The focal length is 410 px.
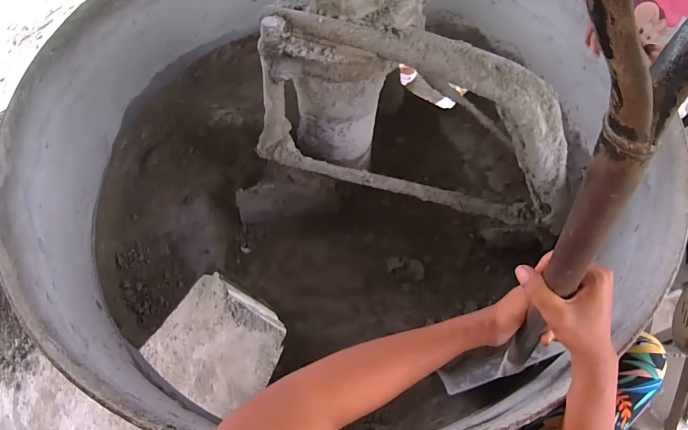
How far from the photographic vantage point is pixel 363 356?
0.393 m

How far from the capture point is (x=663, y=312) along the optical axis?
1442 mm

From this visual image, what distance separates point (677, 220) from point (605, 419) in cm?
37.5

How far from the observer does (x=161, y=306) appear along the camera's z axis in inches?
34.50

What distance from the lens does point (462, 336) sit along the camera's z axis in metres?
0.422

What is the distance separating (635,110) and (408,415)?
75.2 cm

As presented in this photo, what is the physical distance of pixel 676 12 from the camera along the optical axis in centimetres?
61.1

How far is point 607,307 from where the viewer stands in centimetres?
31.5

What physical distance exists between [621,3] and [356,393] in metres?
0.375

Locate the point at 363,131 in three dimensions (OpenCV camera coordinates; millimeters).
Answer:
(38, -177, 853)

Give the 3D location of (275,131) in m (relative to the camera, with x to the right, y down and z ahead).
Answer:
(-0.138, -0.166, 0.790)

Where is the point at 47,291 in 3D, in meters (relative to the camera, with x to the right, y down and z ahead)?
(-0.495, 0.100, 0.534)

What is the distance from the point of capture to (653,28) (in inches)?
27.04

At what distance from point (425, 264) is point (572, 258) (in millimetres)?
667

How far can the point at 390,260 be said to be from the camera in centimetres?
94.5

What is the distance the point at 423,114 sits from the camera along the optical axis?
1.181 m

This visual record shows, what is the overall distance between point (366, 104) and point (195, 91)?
0.708 meters

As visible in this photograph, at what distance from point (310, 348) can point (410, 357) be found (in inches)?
19.59
